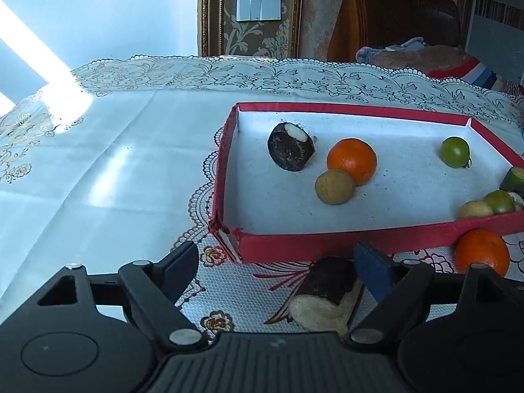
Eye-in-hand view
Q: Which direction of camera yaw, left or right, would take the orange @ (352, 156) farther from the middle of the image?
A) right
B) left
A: B
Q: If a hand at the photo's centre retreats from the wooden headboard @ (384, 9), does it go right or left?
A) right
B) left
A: B
